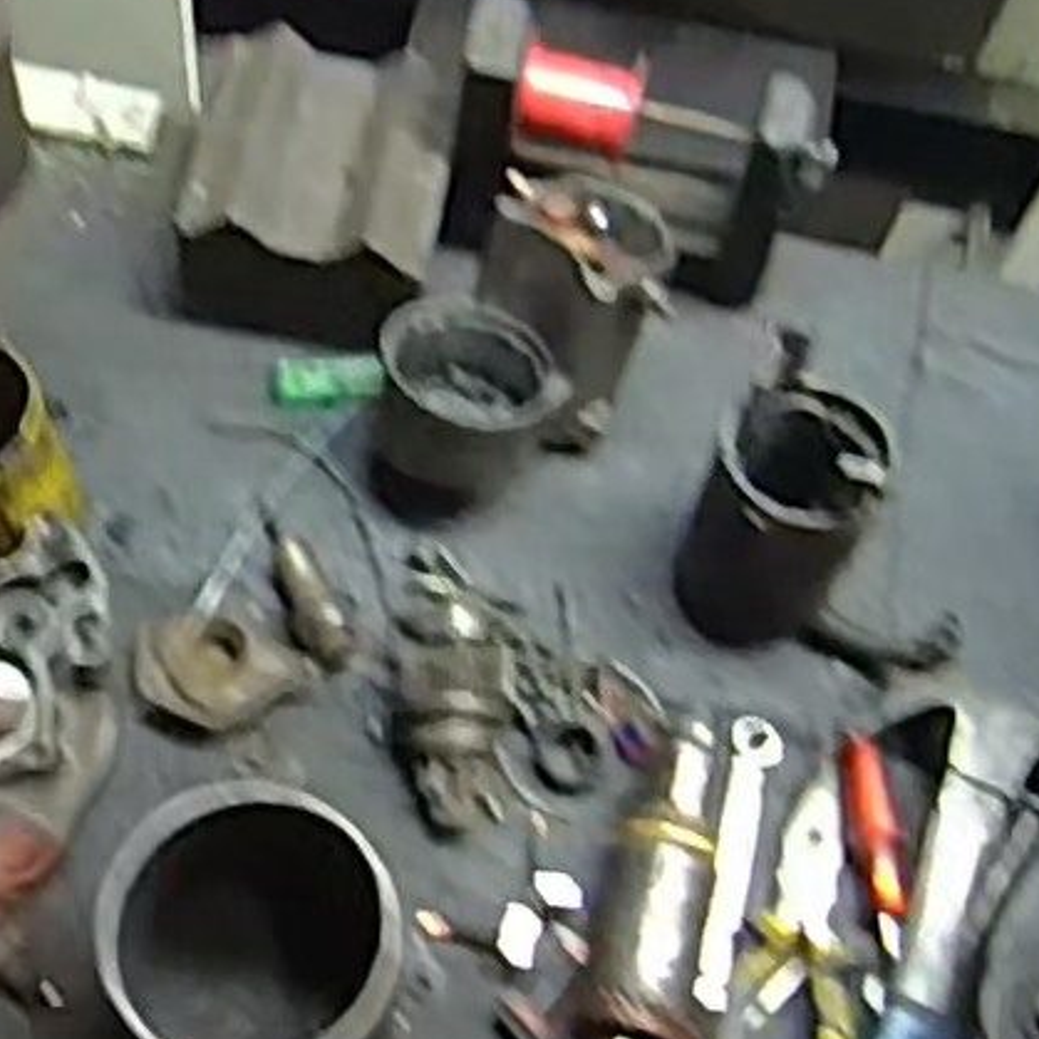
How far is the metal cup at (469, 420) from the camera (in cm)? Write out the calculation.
Edges: (450, 295), (449, 518)
Physical size across the view ≈ 10.6 cm
Apparent size = √((450 − 449)² + (518 − 295)²) = 223 px
Focal length ≈ 1570 px
Distance from the camera = focal length × physical size ÷ apparent size = 1570 × 10.6 ÷ 223 = 74.6 cm
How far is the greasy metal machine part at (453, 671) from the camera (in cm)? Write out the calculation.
Edges: (445, 550), (440, 836)
Physical size across the view ≈ 12.8 cm
Apparent size = √((445 − 440)² + (836 − 550)²) = 286 px
Distance from the camera = focal length × physical size ÷ apparent size = 1570 × 12.8 ÷ 286 = 70.3 cm
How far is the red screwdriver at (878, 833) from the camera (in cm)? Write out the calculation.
Edges: (851, 732), (896, 963)
Physical size across the view ≈ 10.2 cm
Apparent size = √((896 − 851)² + (963 − 732)²) = 235 px
Distance from the camera = focal length × physical size ÷ apparent size = 1570 × 10.2 ÷ 235 = 68.1 cm
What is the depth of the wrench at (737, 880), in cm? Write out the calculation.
Edges: (759, 716), (716, 1014)
Physical size across the view ≈ 13.2 cm
Apparent size = √((759 − 716)² + (1014 − 716)²) = 301 px
Distance from the camera = focal length × physical size ÷ apparent size = 1570 × 13.2 ÷ 301 = 68.9 cm
